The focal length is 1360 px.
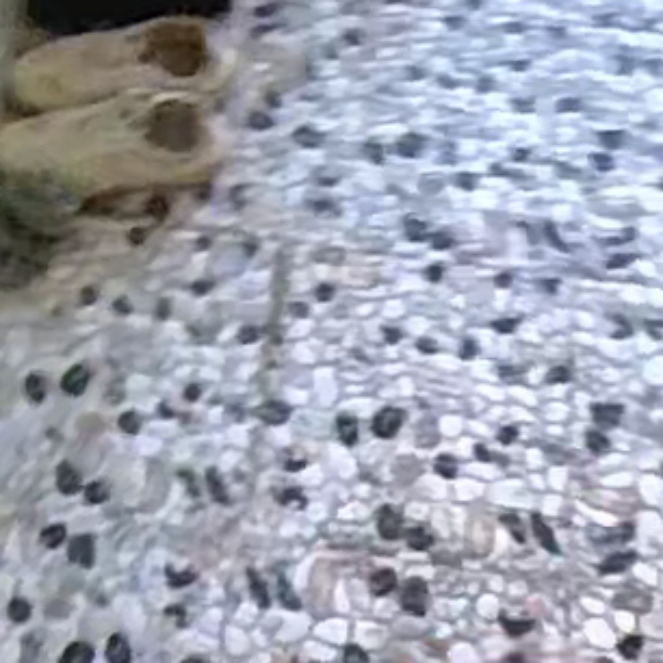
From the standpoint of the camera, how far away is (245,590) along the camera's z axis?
1.226 meters

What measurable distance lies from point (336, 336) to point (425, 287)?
0.336 feet

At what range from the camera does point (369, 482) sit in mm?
1274

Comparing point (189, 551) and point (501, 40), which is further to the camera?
point (501, 40)

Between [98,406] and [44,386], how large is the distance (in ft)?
0.180

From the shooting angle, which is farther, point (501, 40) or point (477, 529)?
point (501, 40)

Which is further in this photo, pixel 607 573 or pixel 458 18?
pixel 458 18

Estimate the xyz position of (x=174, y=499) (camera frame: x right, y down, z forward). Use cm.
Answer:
(-14.5, 15.4, 125.5)

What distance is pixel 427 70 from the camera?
4.706ft

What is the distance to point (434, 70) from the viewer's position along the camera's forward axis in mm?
1435

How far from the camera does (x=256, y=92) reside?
4.596 feet

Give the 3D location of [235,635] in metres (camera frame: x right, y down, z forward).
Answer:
(-0.086, 0.266, 1.210)

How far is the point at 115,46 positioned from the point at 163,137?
11.3 centimetres

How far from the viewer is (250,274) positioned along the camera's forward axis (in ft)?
4.380

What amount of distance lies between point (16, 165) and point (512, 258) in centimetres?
50.2

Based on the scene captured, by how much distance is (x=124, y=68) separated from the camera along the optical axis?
4.398ft

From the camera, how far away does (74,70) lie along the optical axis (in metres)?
1.360

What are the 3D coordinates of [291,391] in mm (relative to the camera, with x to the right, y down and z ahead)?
(-39, 56, 1299)

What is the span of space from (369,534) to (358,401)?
0.126 metres

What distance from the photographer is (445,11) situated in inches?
57.39

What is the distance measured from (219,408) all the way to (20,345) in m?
0.200
